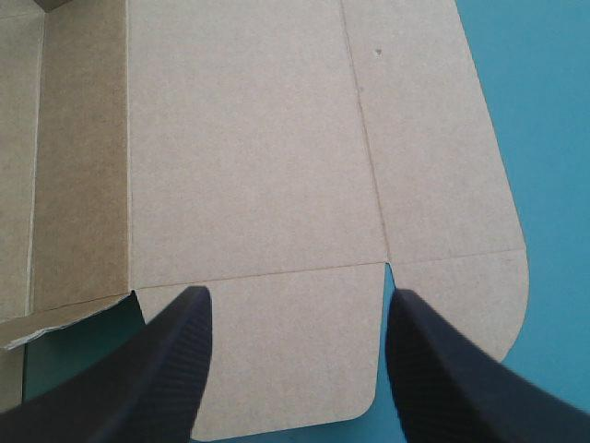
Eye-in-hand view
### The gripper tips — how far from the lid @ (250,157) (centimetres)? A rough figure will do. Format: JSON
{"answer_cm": 25}

